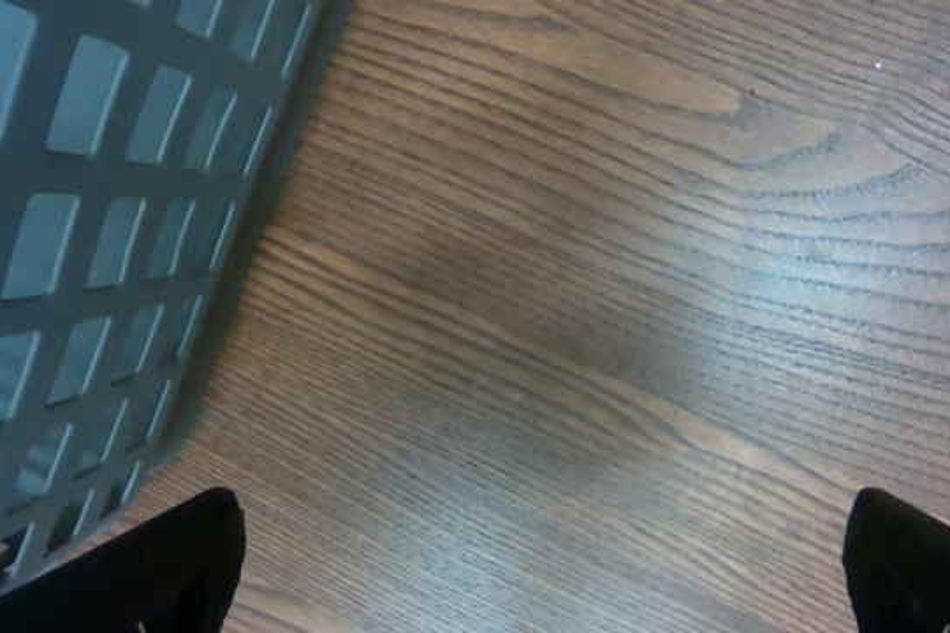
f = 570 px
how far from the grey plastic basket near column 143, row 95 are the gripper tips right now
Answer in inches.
5.6

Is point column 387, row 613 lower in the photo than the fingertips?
yes

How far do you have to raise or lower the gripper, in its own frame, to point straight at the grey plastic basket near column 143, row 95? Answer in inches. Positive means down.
-2.4

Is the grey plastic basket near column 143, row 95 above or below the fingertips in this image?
above

